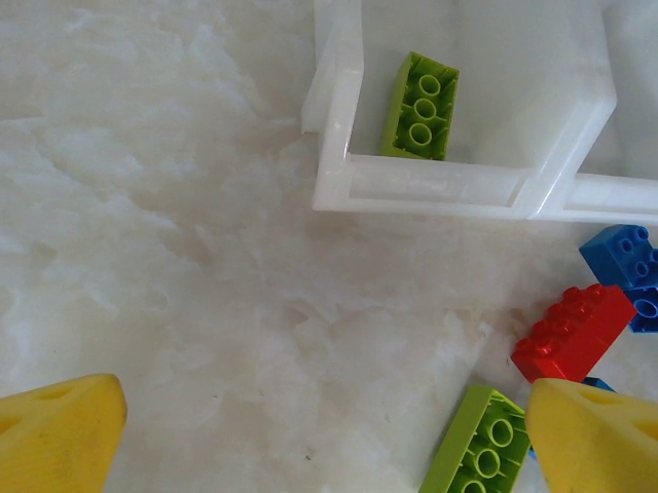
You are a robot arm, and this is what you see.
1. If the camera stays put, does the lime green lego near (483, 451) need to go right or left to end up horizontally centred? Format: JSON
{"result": "left"}
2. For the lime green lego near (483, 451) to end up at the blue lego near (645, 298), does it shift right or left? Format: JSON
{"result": "right"}
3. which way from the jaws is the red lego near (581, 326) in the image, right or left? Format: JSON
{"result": "right"}
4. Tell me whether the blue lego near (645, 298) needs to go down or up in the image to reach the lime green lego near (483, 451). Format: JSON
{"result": "down"}
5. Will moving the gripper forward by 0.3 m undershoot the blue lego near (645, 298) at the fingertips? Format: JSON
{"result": false}
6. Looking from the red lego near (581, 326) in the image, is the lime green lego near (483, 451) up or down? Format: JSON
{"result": "down"}
